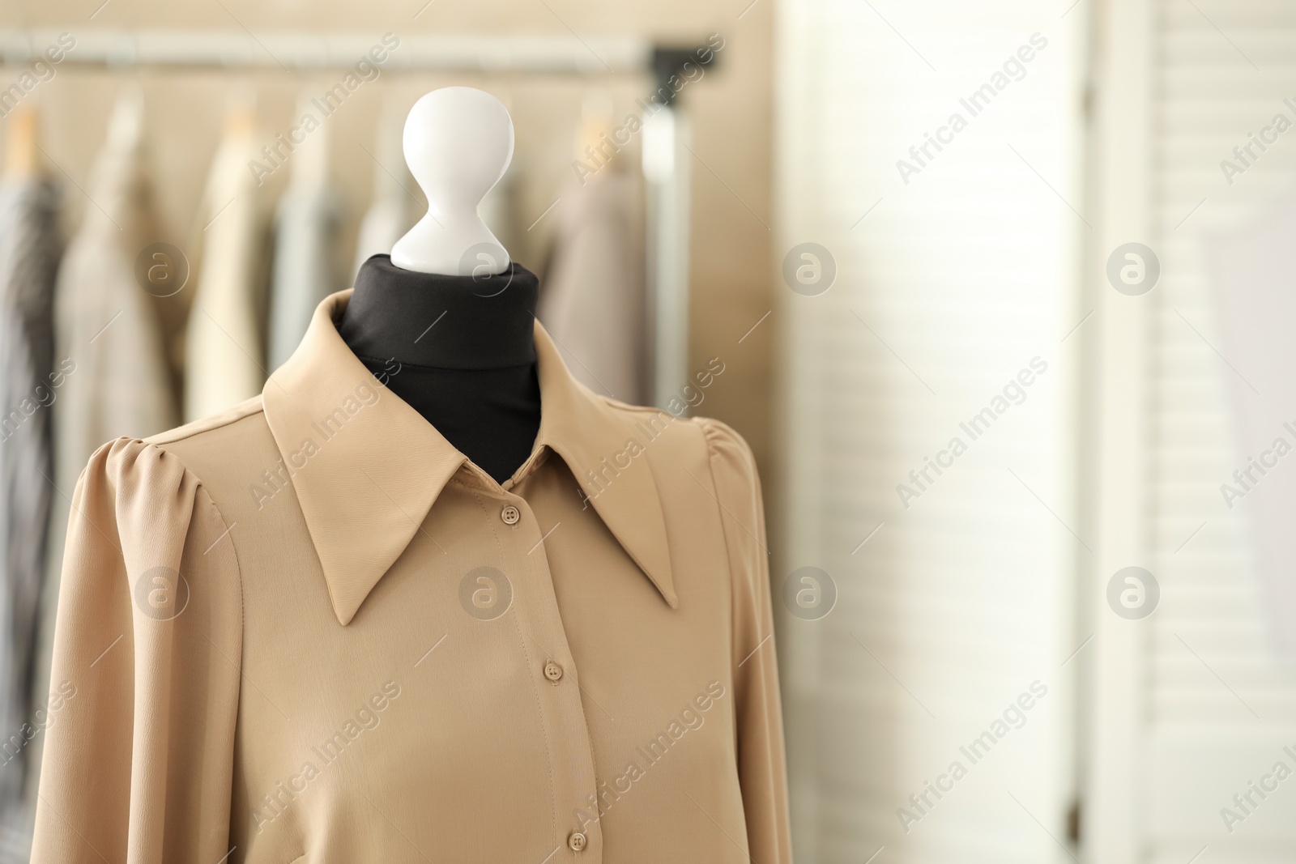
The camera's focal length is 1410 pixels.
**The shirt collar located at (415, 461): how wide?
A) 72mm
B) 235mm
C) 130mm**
B

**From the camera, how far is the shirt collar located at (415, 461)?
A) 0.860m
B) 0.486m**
A

